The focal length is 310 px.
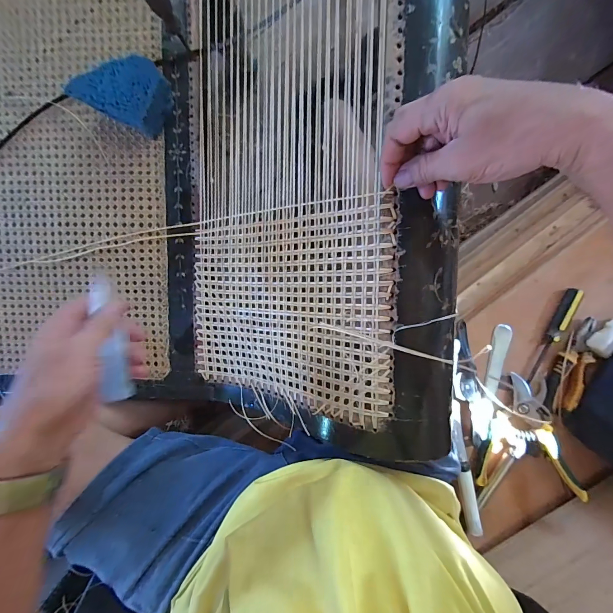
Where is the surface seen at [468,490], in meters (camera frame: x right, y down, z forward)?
(0.254, 0.289, 0.487)

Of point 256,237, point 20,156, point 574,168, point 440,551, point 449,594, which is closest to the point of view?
point 574,168

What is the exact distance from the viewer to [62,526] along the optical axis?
36.7cm

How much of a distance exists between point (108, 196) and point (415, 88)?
17.33 inches

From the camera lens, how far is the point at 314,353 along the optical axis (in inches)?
14.79

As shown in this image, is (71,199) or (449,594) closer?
(449,594)

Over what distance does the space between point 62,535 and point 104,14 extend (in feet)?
2.295

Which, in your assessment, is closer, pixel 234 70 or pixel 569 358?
pixel 234 70

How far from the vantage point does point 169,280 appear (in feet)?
1.563

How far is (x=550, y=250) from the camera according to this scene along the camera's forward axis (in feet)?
1.762

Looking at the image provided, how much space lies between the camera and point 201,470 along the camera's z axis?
0.442 metres

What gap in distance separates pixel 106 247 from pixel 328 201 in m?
0.355

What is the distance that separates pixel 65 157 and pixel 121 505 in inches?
19.55

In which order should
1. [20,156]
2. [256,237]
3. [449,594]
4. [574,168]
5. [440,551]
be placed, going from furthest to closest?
[20,156]
[256,237]
[440,551]
[449,594]
[574,168]

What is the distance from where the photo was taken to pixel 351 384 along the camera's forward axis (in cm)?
34.5

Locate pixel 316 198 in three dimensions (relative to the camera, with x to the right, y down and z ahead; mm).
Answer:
(12, -125, 360)

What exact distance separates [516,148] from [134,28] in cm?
54.3

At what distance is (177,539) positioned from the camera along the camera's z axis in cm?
38.1

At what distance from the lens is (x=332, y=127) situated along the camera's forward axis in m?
0.343

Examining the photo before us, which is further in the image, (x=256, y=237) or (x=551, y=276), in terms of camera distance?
(x=551, y=276)

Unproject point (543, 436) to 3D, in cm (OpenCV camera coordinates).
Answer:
(35.1, 19.3, 46.0)

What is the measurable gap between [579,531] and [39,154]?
0.984 metres

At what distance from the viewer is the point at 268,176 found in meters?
0.402
